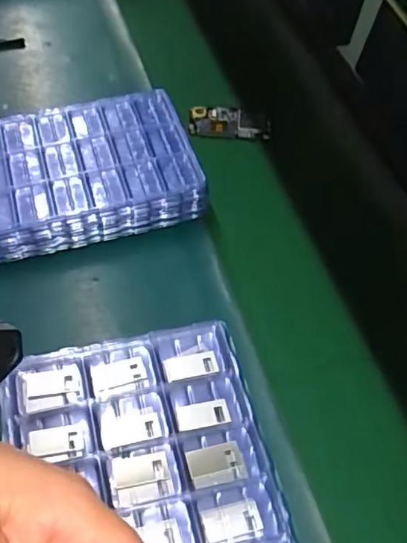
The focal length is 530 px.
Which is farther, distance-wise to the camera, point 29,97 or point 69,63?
point 69,63

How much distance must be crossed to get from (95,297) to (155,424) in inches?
10.03

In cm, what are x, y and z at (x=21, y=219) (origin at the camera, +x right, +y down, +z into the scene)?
(-22.4, -6.1, 64.3)

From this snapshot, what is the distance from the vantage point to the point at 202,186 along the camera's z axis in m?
0.692

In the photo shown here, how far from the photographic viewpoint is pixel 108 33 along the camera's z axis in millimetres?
981

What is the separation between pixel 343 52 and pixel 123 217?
1.573 feet

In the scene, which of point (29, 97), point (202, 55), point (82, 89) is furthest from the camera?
point (202, 55)

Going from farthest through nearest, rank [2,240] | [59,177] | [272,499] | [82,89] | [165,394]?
1. [82,89]
2. [59,177]
3. [2,240]
4. [165,394]
5. [272,499]

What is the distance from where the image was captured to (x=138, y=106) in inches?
31.03

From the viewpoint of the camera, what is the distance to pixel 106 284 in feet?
2.172

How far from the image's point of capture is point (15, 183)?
2.265 feet

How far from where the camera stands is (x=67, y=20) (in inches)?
38.74

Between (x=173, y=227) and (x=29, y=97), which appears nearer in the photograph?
(x=173, y=227)

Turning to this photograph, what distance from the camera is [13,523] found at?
0.535 feet

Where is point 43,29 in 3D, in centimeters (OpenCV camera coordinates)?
(-28.8, -42.6, 97.5)

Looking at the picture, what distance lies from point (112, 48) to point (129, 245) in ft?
1.526

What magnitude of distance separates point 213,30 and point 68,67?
0.292 m

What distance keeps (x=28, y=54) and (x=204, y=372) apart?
720 mm

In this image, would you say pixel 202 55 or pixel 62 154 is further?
pixel 202 55

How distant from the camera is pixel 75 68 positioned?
0.980 m

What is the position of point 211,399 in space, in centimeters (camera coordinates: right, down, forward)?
(0.6, 11.3, 45.3)

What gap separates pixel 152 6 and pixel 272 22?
9.86 inches

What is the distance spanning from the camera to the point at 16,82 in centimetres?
88.7
